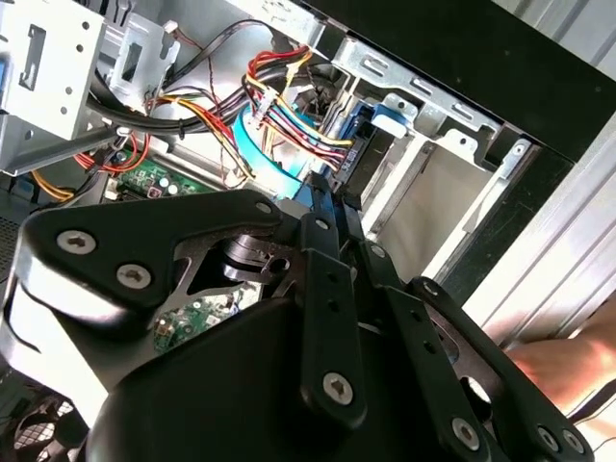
Q: Which lies at the greater depth: the spot at pixel 20,148 or the spot at pixel 360,262?
A: The spot at pixel 20,148 is the more distant one.
Q: So how far away from us is the spot at pixel 538,28 in this picture?
A: About 30.8cm from the camera.
Q: Work out how far the spot at pixel 583,147 is from the camera's viewpoint.
A: 17.1cm, roughly.
Q: depth from camera for the spot at pixel 570,223
A: The camera is 37.1cm from the spot at pixel 570,223.
Q: depth from camera for the spot at pixel 38,152
A: Maybe 22.3cm.
Q: For this image, determine the depth of the spot at pixel 589,204.
A: Looks like 36.3cm.
Q: In the actual world, the spot at pixel 570,223 is how far from the spot at pixel 538,28?
A: Roughly 18.4cm.
